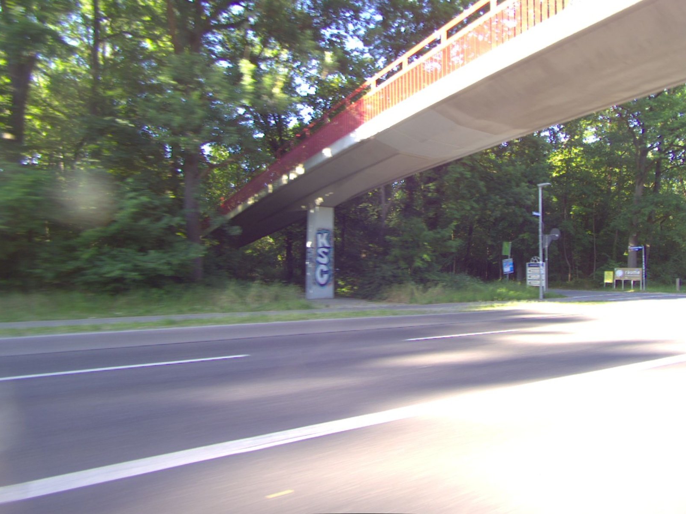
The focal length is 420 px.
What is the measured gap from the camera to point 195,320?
960 cm

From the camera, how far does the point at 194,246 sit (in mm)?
14388

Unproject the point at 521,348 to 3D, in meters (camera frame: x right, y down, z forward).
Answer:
(3.02, 1.48, 6.98)

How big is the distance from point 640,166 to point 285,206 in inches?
992

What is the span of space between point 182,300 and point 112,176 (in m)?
5.31

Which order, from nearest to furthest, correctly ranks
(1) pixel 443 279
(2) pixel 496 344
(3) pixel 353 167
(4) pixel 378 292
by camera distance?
(2) pixel 496 344 → (3) pixel 353 167 → (4) pixel 378 292 → (1) pixel 443 279

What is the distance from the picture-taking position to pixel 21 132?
1543 cm

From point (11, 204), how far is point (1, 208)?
545 mm

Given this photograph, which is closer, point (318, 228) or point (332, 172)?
point (332, 172)

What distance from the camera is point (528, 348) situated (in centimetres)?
692

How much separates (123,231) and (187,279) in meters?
2.80

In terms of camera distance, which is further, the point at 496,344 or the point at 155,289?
the point at 155,289

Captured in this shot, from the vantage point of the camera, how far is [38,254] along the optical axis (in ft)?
45.1

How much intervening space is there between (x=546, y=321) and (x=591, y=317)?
1772 mm

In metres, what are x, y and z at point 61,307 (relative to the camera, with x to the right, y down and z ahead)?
(-7.93, 1.37, 12.35)

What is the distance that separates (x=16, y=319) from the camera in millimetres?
10181

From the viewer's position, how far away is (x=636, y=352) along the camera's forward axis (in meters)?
6.84

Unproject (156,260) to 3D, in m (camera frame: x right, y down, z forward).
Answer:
(-6.09, 0.11, 14.17)

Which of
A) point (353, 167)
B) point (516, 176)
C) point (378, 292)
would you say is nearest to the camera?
point (353, 167)

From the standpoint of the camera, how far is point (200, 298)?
568 inches

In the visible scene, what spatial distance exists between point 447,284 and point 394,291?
2.74 metres

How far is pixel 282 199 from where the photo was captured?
21.1 metres

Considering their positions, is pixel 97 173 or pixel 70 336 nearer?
pixel 70 336
